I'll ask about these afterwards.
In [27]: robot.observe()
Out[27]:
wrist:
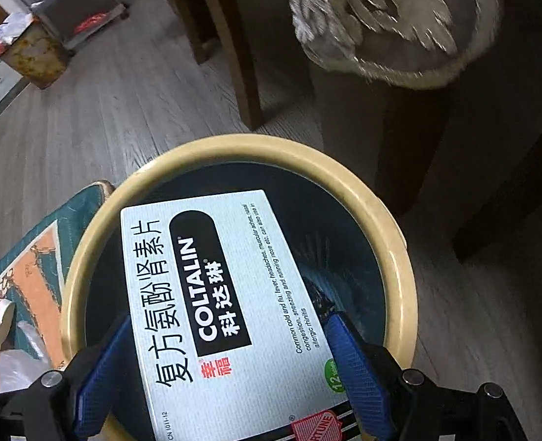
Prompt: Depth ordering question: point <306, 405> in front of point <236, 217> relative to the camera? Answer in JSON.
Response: {"value": true}

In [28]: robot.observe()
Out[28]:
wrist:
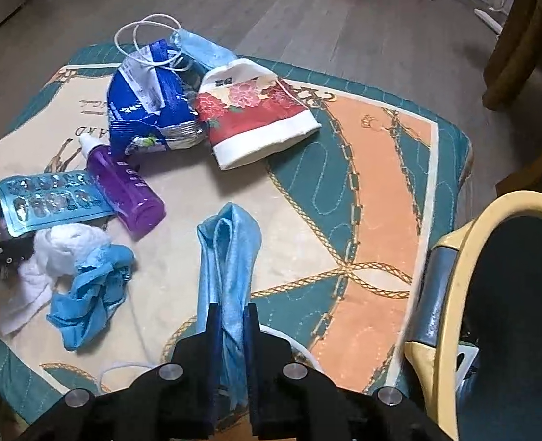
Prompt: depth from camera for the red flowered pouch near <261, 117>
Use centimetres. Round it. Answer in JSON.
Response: {"value_cm": 21}

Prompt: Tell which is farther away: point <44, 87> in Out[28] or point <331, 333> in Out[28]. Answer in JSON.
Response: {"value": "point <44, 87> in Out[28]"}

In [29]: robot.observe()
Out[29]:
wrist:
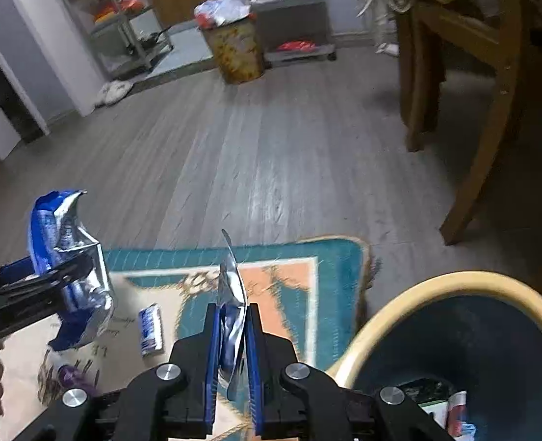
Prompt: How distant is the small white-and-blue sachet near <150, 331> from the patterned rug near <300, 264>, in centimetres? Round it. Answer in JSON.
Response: {"value_cm": 17}

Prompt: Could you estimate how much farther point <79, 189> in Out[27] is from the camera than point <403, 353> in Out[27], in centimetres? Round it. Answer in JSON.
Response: {"value_cm": 48}

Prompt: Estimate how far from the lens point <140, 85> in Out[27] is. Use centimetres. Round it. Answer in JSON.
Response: {"value_cm": 72}

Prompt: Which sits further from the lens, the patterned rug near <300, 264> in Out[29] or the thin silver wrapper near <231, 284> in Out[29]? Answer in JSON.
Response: {"value": "patterned rug"}

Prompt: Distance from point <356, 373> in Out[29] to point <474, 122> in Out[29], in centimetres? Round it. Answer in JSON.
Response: {"value_cm": 93}

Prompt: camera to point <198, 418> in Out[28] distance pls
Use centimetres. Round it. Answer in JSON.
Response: {"value_cm": 6}

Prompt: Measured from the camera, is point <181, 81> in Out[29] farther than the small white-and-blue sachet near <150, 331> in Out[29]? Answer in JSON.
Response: {"value": true}

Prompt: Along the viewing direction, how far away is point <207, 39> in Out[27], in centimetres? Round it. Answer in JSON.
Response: {"value_cm": 70}

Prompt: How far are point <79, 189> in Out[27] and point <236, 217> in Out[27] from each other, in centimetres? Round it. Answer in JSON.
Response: {"value_cm": 67}

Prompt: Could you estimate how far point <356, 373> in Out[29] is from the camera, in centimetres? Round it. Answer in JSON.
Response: {"value_cm": 20}

